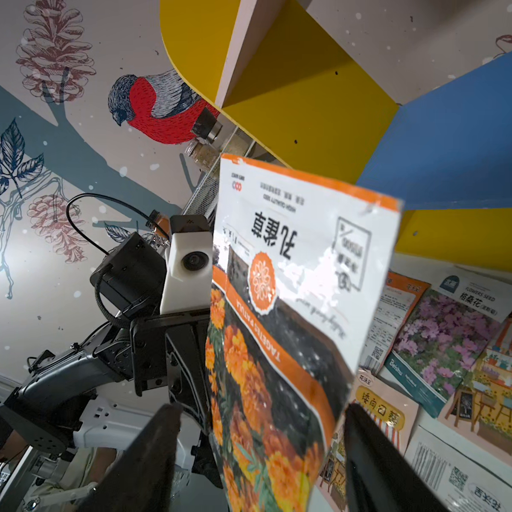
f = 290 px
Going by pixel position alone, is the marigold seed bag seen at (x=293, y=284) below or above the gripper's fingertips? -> above
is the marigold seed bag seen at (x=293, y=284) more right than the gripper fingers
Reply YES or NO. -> YES
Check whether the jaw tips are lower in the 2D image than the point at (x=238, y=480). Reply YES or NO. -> NO
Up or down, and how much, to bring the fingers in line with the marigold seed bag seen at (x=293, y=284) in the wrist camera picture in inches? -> 1.5 inches up
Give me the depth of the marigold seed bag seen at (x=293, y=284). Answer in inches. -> 3.6 inches
